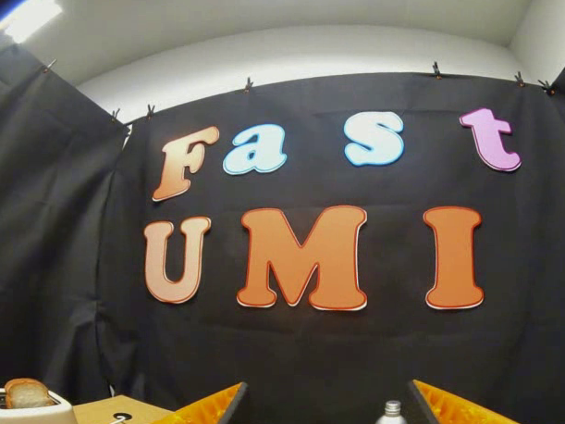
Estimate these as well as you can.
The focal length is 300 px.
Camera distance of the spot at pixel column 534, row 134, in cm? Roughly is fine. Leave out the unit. 76
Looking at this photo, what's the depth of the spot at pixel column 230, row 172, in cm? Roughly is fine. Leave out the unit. 106
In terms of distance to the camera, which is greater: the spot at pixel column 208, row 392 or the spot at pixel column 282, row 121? spot at pixel column 282, row 121
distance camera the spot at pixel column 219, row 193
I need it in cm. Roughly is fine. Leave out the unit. 104
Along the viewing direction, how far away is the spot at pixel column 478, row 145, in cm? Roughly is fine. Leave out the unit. 81
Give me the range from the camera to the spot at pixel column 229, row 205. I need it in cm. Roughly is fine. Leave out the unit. 100
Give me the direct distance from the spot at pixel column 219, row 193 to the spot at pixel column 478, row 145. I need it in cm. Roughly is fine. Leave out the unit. 88
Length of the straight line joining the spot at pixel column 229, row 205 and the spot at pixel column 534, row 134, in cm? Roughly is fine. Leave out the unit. 109
